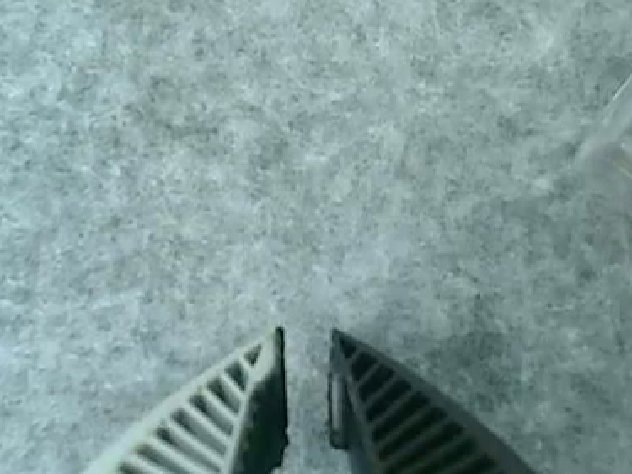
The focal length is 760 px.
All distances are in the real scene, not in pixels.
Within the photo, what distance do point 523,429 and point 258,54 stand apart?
88 mm

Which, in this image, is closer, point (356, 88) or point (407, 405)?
point (407, 405)

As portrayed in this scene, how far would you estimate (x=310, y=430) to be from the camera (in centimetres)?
13.7

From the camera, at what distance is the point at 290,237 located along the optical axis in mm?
145

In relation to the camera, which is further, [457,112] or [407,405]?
[457,112]

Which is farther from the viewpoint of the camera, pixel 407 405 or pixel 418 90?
pixel 418 90

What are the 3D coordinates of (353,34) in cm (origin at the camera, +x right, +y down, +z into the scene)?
(0.8, -4.0, 15.4)

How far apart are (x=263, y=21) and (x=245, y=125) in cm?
2.2

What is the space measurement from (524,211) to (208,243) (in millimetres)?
61

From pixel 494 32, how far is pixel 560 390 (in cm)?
7.2

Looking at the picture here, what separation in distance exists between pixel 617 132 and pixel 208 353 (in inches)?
3.56

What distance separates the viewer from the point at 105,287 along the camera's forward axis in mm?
144

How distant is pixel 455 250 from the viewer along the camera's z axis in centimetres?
14.3

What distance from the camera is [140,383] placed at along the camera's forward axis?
0.457 feet

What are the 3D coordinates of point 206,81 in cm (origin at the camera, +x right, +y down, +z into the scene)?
(-2.1, -3.0, 15.2)

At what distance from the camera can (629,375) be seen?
13.8cm

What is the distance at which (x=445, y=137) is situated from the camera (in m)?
0.148

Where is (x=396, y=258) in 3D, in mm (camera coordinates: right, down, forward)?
(15, 4, 143)

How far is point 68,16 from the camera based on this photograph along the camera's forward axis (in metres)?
0.156

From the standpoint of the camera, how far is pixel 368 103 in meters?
0.150
